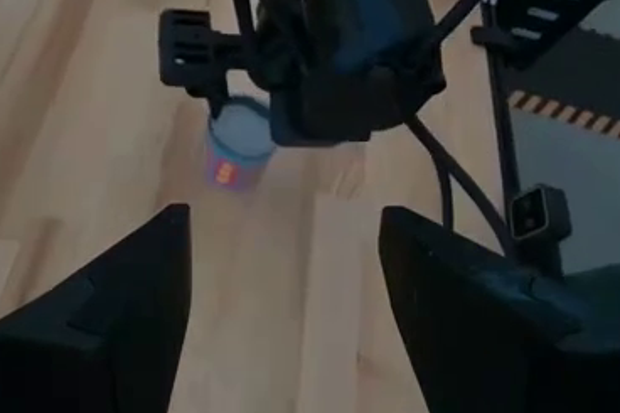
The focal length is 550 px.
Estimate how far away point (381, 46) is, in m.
0.233
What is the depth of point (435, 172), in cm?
55.0
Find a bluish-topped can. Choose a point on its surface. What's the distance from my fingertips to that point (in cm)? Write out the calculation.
Where the fingertips would meet: at (294, 235), depth ≈ 11.0 cm
Bluish-topped can: at (238, 132), depth ≈ 45.8 cm
Forward = object depth - fingertip depth = 45.8 - 11.0 = 34.8 cm
Right of the fingertips ≈ -1.5 cm
Down from the fingertips ≈ -2.5 cm
Distance = √(forward² + right² + down²) = √(34.8² + (-1.5)² + (-2.5)²) = 34.9 cm
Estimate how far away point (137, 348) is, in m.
0.069
